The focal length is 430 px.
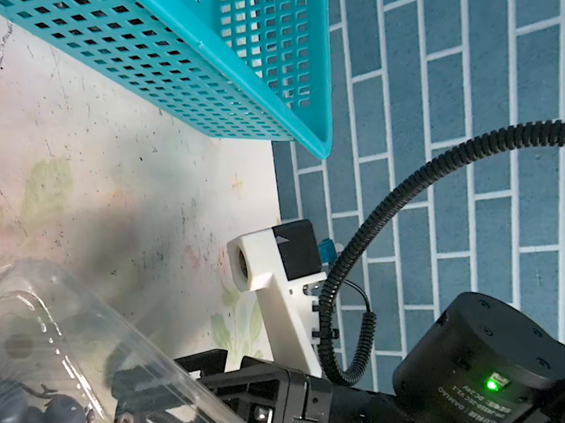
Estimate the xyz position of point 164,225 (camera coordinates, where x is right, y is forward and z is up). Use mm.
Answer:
(-95, 330, -11)

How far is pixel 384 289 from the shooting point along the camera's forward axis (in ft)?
2.036

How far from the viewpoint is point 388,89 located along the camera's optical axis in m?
0.590

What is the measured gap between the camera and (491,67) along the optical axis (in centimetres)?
55.4

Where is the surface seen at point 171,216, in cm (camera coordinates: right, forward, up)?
(-9.1, 34.1, -0.5)

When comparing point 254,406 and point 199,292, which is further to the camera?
point 199,292

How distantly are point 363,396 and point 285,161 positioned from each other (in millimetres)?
435

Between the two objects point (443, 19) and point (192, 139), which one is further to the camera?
point (443, 19)

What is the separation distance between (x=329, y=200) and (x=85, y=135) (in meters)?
0.413

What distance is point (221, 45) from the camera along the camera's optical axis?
214 millimetres

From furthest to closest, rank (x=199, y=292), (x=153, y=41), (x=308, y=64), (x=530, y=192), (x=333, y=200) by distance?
(x=333, y=200) → (x=530, y=192) → (x=308, y=64) → (x=199, y=292) → (x=153, y=41)

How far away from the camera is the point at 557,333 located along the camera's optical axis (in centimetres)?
56.2

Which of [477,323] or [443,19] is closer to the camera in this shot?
[477,323]

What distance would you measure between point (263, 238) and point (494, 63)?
1.395 ft

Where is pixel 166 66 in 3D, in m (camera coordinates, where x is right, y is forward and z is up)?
(-0.068, 0.250, 0.077)

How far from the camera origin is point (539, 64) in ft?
1.774

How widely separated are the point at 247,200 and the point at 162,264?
18.1 centimetres

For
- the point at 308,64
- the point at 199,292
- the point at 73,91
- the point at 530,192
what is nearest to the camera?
the point at 73,91

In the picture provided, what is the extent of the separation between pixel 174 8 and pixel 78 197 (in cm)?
12.6

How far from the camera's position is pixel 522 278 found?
0.568m

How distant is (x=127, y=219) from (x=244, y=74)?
0.406 ft

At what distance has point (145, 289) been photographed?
0.299m

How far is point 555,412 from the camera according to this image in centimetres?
20.2
